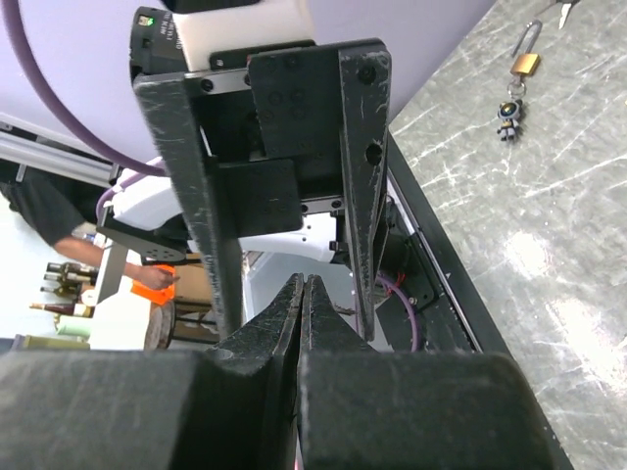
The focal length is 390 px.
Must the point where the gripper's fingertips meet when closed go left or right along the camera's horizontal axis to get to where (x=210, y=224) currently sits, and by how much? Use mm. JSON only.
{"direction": "left", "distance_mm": 43}

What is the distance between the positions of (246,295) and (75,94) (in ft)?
1.986

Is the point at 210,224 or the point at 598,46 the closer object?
the point at 210,224

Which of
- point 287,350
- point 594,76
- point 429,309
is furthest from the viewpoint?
point 429,309

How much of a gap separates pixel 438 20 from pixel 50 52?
0.622 meters

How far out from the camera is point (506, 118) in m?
0.518

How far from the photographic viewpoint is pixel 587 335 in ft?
1.299

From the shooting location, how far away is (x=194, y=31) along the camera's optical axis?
14.3 cm

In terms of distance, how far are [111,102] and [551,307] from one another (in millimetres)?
738

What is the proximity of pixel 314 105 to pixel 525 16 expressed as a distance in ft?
1.818

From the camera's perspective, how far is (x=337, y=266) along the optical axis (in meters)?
0.753

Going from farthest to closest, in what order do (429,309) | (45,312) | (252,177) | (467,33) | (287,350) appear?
(45,312) > (467,33) > (429,309) > (252,177) > (287,350)

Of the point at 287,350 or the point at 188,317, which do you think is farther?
the point at 188,317

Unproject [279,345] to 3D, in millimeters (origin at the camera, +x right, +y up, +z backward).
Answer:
(-9, -23, -80)

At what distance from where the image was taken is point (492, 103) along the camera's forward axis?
563 millimetres

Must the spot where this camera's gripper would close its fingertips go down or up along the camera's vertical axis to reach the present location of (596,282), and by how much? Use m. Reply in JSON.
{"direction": "down", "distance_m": 0.034}

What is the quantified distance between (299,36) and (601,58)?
47.8 centimetres

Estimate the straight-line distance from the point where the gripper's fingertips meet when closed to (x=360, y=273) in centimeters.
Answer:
2.8

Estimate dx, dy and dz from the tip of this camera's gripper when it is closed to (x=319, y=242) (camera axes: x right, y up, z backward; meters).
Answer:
(0.004, 0.006, -0.370)

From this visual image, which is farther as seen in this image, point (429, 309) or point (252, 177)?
point (429, 309)

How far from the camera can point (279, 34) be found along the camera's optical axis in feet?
0.484

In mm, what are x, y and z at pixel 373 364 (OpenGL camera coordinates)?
(5, -11, -33)

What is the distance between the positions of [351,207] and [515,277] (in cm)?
38.5

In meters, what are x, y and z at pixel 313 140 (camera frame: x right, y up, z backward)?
(-0.003, 0.043, -0.180)

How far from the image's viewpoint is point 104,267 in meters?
0.841

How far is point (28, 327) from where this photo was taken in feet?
7.297

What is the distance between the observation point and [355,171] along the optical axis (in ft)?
0.539
